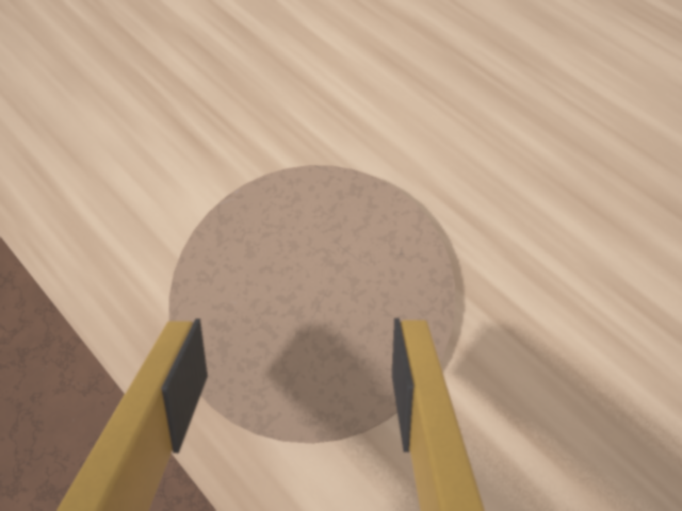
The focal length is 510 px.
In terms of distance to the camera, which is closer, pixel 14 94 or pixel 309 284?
pixel 309 284

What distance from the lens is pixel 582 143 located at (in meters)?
0.17

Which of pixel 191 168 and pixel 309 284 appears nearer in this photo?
pixel 309 284

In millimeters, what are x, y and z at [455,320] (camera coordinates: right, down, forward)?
(34, 20, 152)

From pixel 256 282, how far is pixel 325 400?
4.1 centimetres

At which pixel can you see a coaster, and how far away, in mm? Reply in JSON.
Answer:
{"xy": [310, 299], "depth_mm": 154}

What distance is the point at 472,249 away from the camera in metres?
0.16

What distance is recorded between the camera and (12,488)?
2.471 feet

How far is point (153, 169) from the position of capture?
179 millimetres

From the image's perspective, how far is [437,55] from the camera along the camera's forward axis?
187 millimetres

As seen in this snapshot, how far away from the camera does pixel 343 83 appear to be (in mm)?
186

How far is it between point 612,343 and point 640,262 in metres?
0.03

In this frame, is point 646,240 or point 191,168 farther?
point 191,168

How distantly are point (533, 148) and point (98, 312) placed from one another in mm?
152

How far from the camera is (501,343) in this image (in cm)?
14.9

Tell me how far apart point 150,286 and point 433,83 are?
12.0 cm

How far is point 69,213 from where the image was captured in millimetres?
175

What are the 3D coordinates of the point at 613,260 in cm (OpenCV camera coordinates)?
(8.3, 0.1, 15.5)
